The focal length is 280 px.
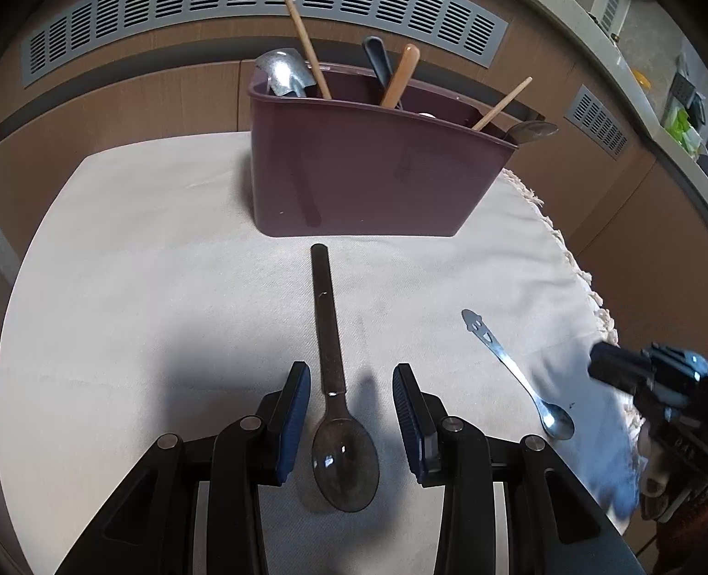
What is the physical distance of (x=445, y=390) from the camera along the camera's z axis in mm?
158

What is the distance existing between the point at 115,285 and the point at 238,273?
0.301 feet

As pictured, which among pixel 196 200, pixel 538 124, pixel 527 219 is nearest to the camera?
pixel 538 124

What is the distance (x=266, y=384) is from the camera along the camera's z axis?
5.38 inches

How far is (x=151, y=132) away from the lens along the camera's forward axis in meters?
0.23

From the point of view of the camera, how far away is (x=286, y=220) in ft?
0.60

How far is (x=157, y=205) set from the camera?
0.19m

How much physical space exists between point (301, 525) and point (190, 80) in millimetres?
380

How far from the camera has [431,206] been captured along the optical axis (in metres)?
0.20

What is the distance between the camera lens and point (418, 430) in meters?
0.08

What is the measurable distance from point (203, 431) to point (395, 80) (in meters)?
0.23

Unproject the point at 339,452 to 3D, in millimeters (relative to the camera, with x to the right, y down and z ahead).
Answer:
(-7, 80, 121)

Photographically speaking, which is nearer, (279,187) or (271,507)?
(271,507)

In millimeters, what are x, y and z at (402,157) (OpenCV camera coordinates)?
(30, -79, 158)

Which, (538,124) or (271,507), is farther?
(538,124)

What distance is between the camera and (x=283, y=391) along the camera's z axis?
3.69 inches

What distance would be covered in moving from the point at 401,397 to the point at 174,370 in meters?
0.12
